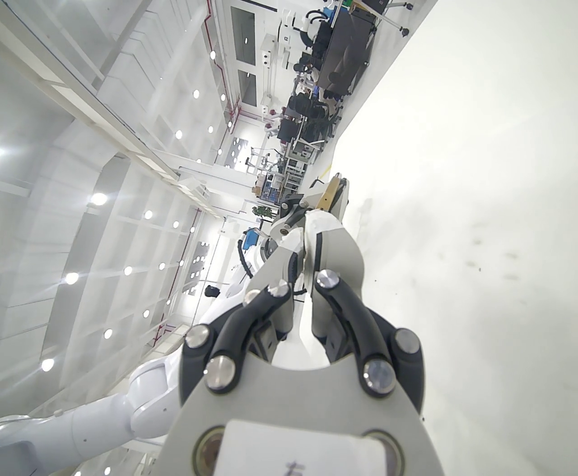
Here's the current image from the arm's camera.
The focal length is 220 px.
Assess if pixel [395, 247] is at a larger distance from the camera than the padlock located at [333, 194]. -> yes
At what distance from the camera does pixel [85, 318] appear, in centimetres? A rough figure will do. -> Roughly 344 cm from the viewpoint.
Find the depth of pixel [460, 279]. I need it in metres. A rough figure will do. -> Pixel [460, 279] sits about 0.16 m away.
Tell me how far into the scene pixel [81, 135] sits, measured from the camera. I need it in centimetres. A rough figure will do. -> Maybe 271 cm.
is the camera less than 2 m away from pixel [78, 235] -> no
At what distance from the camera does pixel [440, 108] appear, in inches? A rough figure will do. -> 9 in or so.
